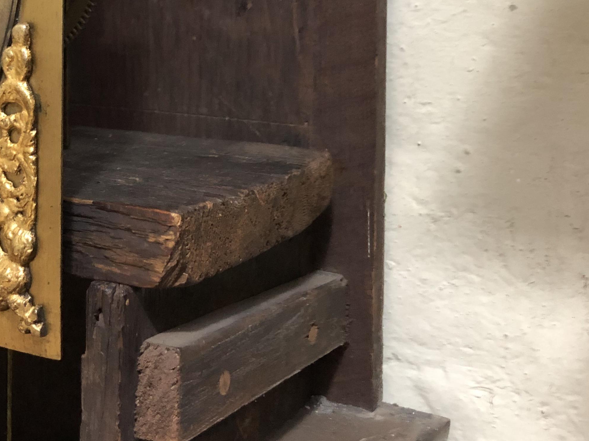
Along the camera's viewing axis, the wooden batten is 21.7 in out.
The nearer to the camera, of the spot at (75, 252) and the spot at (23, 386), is the spot at (75, 252).
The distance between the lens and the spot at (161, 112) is 27.0 in.
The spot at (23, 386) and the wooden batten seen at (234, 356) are 8.9 in apart.
